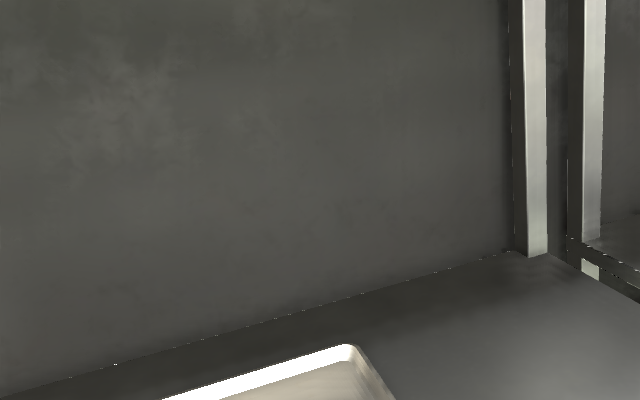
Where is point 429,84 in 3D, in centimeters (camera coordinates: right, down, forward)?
(16.5, -17.4, 86.0)

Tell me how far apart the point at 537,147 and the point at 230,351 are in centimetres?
54.2

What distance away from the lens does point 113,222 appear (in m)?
0.780

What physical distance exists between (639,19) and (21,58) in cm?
93.0

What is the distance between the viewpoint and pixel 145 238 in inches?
31.49

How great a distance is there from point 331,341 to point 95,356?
348 millimetres

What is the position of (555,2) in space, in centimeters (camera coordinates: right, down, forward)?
(36.5, -30.6, 88.3)

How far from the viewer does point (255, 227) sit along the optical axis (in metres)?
0.844

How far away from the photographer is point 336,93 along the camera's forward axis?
2.694 feet

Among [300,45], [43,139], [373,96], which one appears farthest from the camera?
[373,96]

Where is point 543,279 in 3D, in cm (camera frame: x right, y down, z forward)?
(33.3, 11.8, 84.9)

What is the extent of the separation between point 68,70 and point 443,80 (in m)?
0.525

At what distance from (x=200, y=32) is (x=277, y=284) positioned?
386 mm

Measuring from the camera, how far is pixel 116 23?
0.711m

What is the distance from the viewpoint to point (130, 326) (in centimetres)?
83.1

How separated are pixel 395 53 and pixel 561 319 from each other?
432mm

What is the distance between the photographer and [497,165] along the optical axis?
0.938m

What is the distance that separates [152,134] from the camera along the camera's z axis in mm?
762

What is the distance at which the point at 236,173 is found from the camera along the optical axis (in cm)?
81.2

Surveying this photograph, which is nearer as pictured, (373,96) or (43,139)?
(43,139)

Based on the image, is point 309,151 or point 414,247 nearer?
point 309,151

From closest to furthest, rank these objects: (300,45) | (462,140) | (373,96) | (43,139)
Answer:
(43,139), (300,45), (373,96), (462,140)
